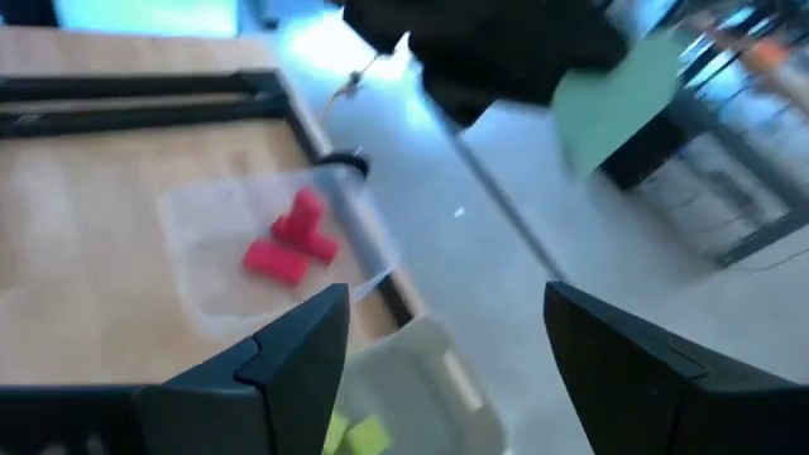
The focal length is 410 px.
**Question:** Would you say the end effector should go up or down, in its camera view, to point directly at the yellow-green cube @ (367, 436)?
(1) down
(2) up
**Answer:** 1

**Question:** left or right of the gripper, the yellow-green cube @ (367, 436)?
(1) right
(2) left
**Answer:** 2

**Question:** Give me the depth of the yellow-green cube @ (367, 436).
(1) 58.3 centimetres
(2) 35.6 centimetres
(3) 156.8 centimetres
(4) 95.6 centimetres
**Answer:** 2

